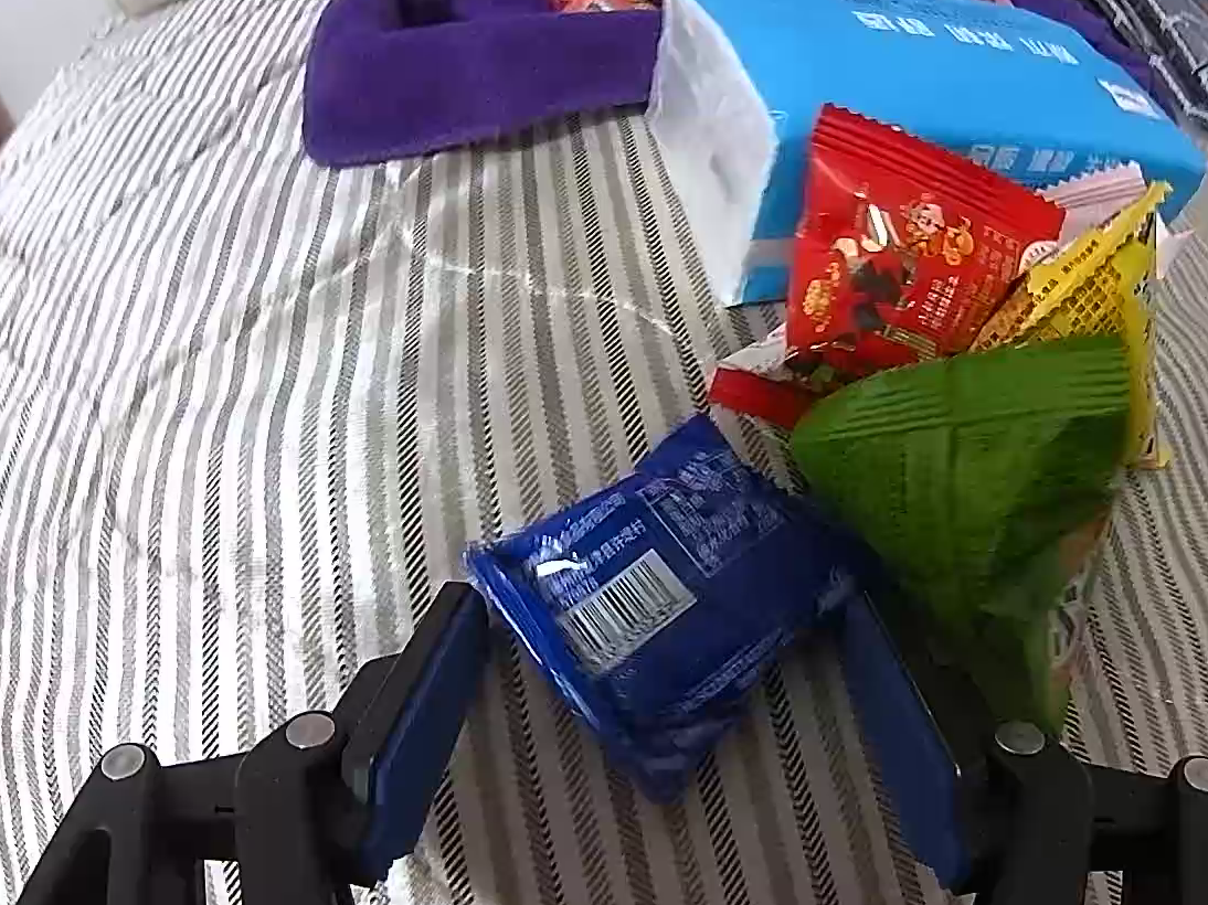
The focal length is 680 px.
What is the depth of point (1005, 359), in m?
0.090
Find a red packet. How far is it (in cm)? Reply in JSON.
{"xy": [913, 240], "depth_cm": 12.0}
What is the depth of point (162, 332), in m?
0.150
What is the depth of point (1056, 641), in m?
0.106
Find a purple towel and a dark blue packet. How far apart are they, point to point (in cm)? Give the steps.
Purple towel: pixel (446, 50), depth ≈ 16.8 cm
Dark blue packet: pixel (655, 598), depth ≈ 11.2 cm
Gap in the image plane ≈ 15.2 cm
Depth gap = 16.8 − 11.2 = 5.6 cm
Total distance = √(gap in the image plane² + depth gap²) = √(15.2² + 5.6²) = 16.2 cm
